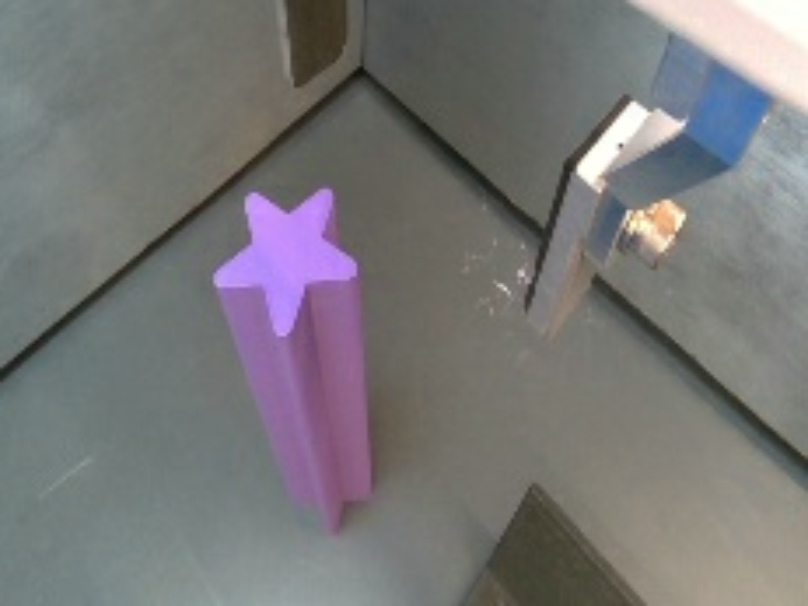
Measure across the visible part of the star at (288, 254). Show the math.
True span ≈ 3.3 cm
Edges: (246, 207), (314, 283)
Apparent span = √((314 − 246)² + (283 − 207)²) = 102 px
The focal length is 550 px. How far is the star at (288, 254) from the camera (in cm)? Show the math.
Distance = focal length × true span ÷ apparent span = 550 × 3.3 ÷ 102 = 17.8 cm
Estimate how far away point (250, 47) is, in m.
0.384
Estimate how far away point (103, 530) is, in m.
0.281
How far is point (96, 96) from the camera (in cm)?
33.3
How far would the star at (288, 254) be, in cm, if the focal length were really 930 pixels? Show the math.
Distance = focal length × true span ÷ apparent span = 930 × 3.3 ÷ 102 = 30.1 cm
